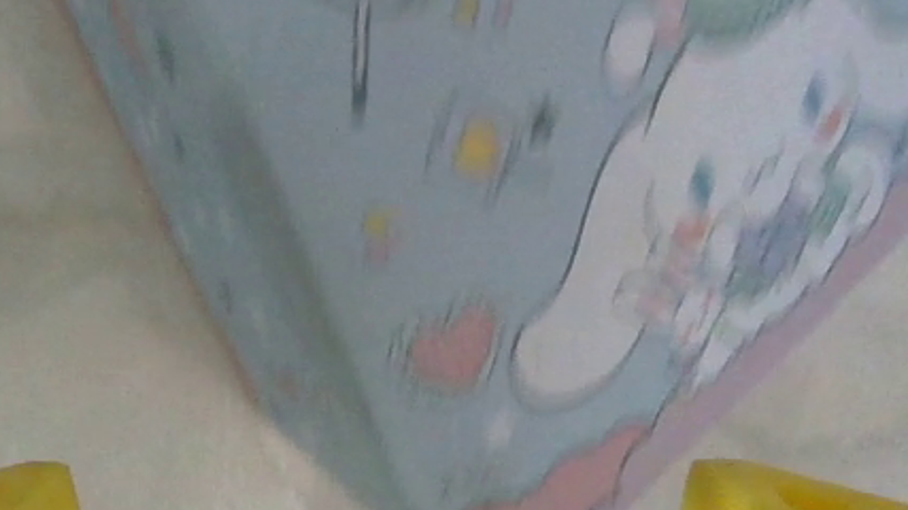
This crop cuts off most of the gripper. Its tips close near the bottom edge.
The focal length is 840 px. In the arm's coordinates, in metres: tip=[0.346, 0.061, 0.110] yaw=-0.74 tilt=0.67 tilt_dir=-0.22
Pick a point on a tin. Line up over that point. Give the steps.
Tin: at (556, 103)
Going straight down, the gripper lands at: (118, 313)
Error right in the image ~ 0.041 m
Error up in the image ~ 0.043 m
Image right, in the arm's axes = (cos(yaw), sin(yaw)) = (cos(-0.74), sin(-0.74)) = (0.738, -0.674)
Image up, in the arm's axes = (-sin(yaw), cos(yaw)) = (0.674, 0.738)
Move = error right * image right + error up * image up = 0.041 * (0.738, -0.674) + 0.043 * (0.674, 0.738) = (0.059, 0.004) m
Target = tip + move = (0.346, 0.061) + (0.059, 0.004) = (0.405, 0.065) m
Length of the move = sqrt(0.059**2 + 0.004**2) = 0.059 m
Lined up before the move (within 0.02 m)? 0.059 >= 0.02, so no
